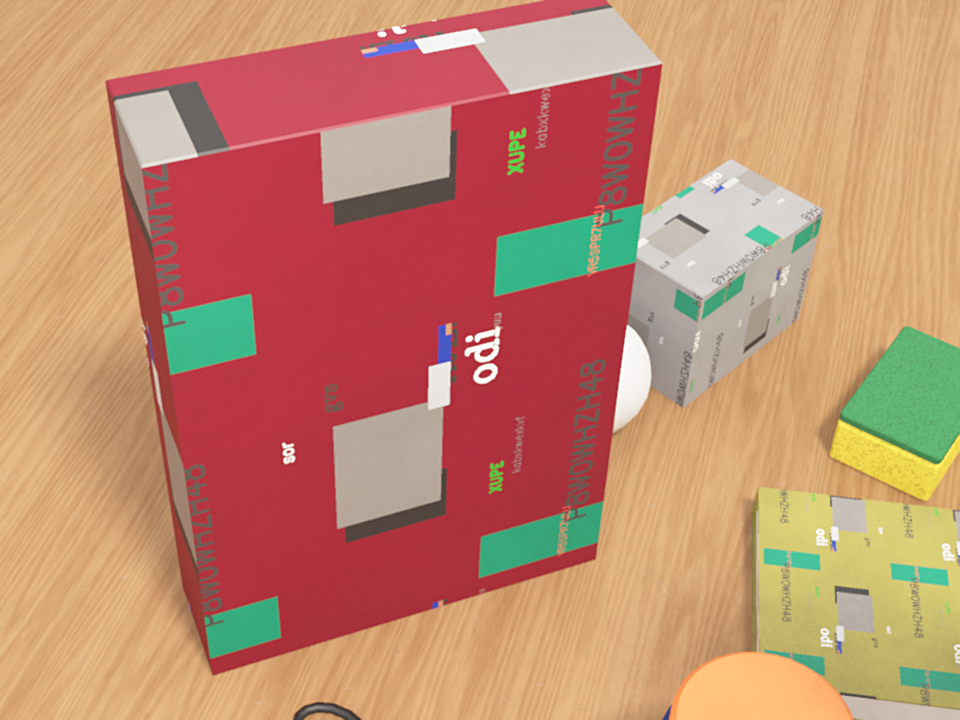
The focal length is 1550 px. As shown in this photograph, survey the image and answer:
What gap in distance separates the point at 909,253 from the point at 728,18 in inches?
11.10

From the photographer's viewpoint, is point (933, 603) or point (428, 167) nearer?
point (428, 167)

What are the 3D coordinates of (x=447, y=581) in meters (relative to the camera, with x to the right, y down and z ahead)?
(-0.015, 0.104, 0.724)

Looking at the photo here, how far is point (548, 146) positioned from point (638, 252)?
246 millimetres

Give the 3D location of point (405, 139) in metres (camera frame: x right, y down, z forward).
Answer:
(-0.026, -0.077, 0.543)

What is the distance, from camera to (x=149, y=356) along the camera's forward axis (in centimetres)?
62.7

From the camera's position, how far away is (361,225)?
56.1cm

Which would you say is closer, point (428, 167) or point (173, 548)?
point (428, 167)

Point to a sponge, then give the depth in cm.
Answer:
(905, 415), 79.4 cm

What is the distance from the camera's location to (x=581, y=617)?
2.409 feet

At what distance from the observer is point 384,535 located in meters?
0.683

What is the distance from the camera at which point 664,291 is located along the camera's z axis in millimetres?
804

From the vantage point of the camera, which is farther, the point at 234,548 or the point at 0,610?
the point at 0,610

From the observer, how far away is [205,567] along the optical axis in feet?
2.136

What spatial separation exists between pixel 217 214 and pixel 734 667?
9.87 inches

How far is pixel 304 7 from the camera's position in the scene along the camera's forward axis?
1.132m

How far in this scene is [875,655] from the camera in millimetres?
699

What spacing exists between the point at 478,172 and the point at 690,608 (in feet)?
0.904
